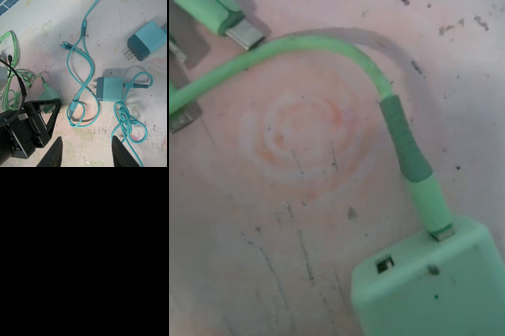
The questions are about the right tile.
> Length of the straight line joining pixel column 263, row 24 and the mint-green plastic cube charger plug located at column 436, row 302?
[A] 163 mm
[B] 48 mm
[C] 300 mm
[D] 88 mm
[D]
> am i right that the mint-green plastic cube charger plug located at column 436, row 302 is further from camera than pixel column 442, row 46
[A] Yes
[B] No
[B]
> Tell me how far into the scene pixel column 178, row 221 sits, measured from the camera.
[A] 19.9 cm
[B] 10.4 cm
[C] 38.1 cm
[B]
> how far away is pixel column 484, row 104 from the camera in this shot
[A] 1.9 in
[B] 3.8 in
[B]
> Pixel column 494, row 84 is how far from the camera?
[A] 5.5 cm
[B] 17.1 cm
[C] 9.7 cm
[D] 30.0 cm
[C]
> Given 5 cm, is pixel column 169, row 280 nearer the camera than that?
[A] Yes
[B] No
[B]
